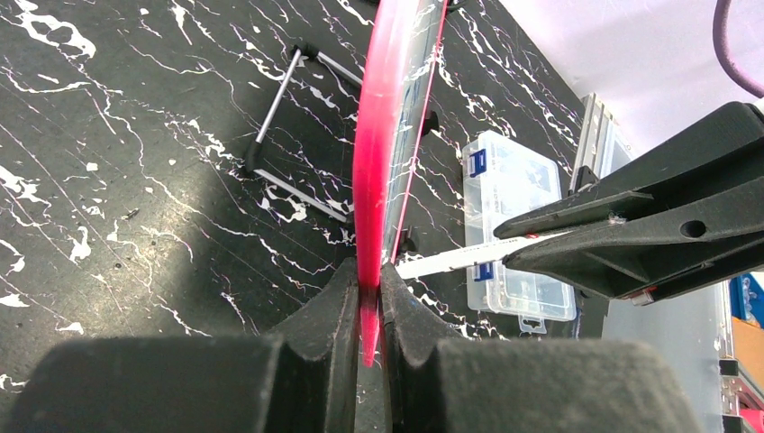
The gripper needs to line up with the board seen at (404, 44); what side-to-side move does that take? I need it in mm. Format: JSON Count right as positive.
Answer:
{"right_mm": 8}
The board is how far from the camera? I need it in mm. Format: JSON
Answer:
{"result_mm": 72}
